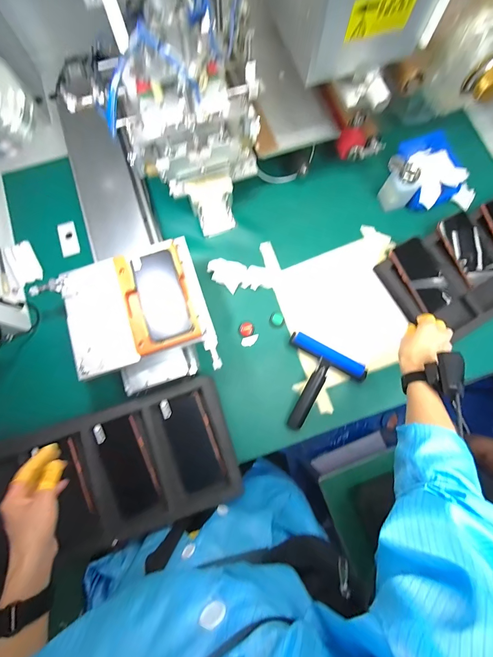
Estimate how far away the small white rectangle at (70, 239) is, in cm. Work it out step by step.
Edges: (64, 222), (72, 256)
Physical size ≈ 8.0 cm
Size in the image = sqrt((72 - 64)^2 + (256 - 222)^2) = 35 px
Focal length ≈ 300 px
Depth = focal length * physical size / size in the image = 300 * 8.0 / 35 = 68.6 cm
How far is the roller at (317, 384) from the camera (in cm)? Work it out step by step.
Edges: (299, 331), (299, 429)
Physical size ≈ 19.8 cm
Size in the image = 429 - 331 = 98 px
Depth = focal length * physical size / size in the image = 300 * 19.8 / 98 = 60.6 cm
